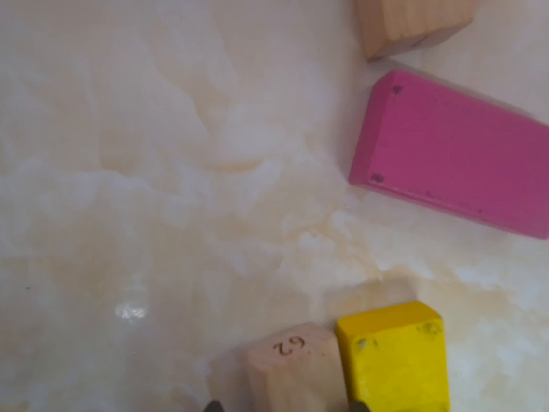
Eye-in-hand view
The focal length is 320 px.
Measured from the camera, the yellow painted bar at (398, 378) is 3.6 inches away.
From where the picture was taken, the cream desk at (83, 198) is about 3.7 inches away.
From where the picture was taken, the point at (272, 316) is about 4.0 inches away.
Judging by eye, the point at (48, 98) is 3.6 inches from the camera.
The distance between the camera and the point at (92, 333) comes out to 3.8 inches.
